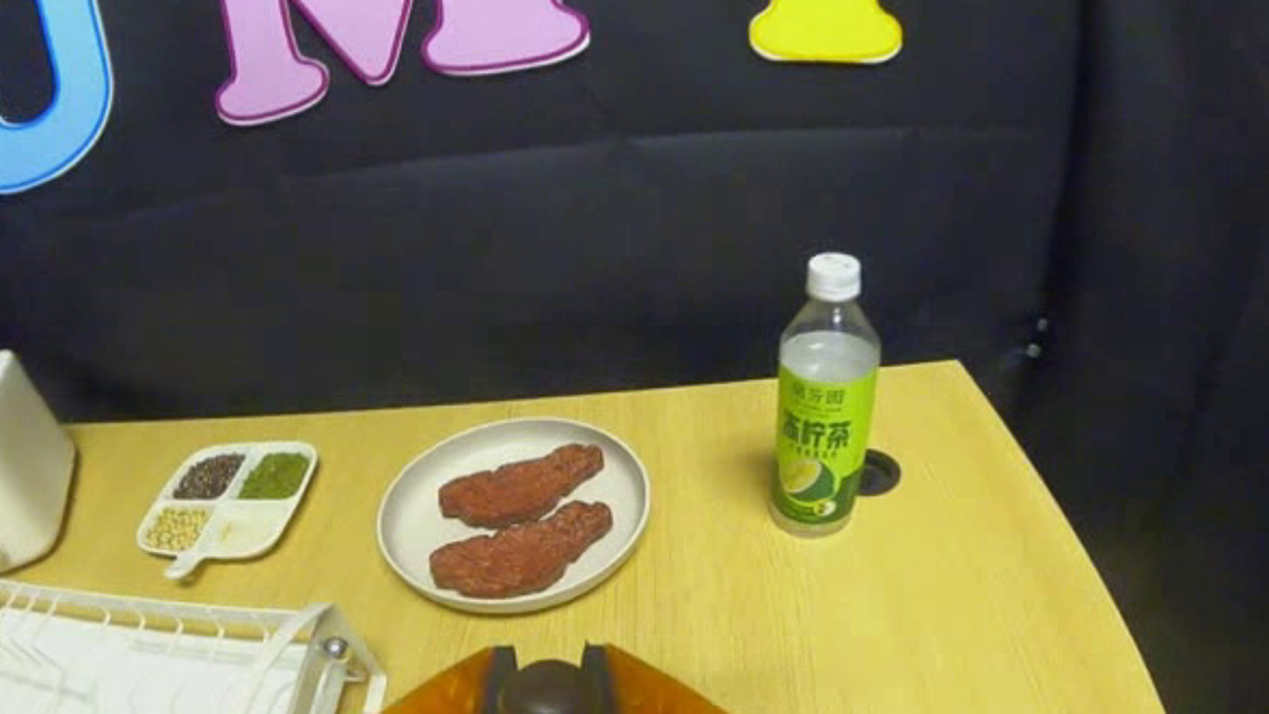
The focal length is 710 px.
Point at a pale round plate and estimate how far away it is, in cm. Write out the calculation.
Location: (419, 529)
Edge pixels: (378, 516), (646, 516)
Size in pixels = 646 - 378 = 268 px
Real size ≈ 19.5 cm
Depth = focal length * real size / size in pixels = 710 * 19.5 / 268 = 51.7 cm
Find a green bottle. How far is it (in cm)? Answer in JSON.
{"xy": [831, 350], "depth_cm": 36.9}
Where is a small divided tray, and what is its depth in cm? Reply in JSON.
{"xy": [238, 518], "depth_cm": 52.5}
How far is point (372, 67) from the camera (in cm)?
55.5
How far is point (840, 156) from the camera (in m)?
0.610
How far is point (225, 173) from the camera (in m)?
0.601
